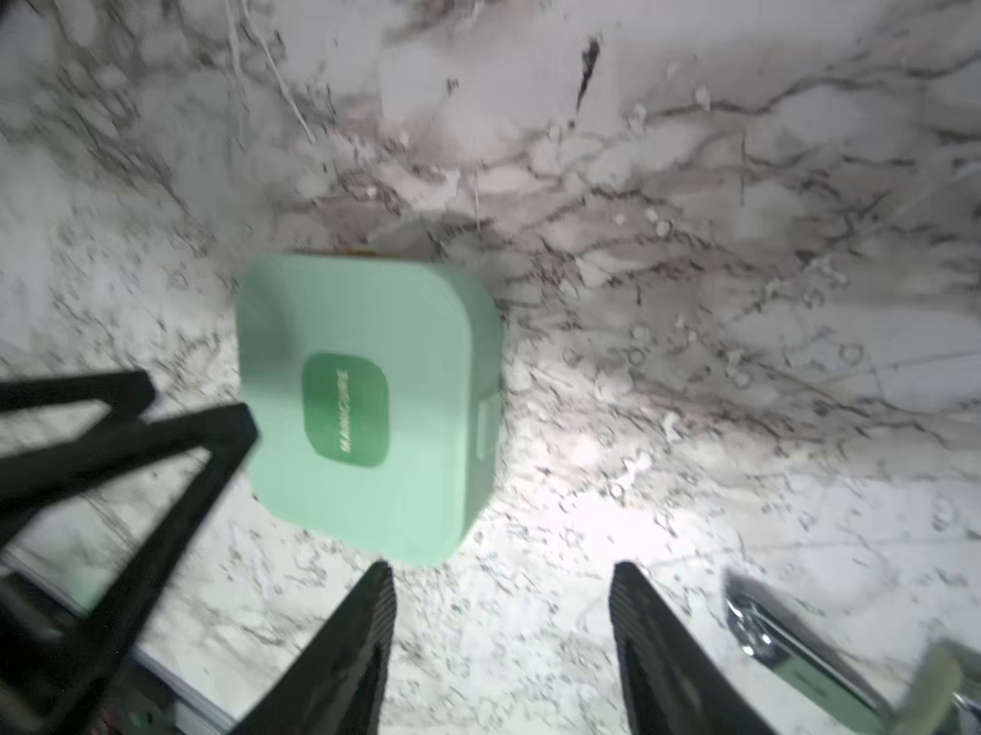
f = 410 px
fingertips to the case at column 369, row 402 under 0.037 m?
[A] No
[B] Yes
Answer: A
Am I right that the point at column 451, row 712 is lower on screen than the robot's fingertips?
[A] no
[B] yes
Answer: B
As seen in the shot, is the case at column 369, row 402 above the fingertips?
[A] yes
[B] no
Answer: A
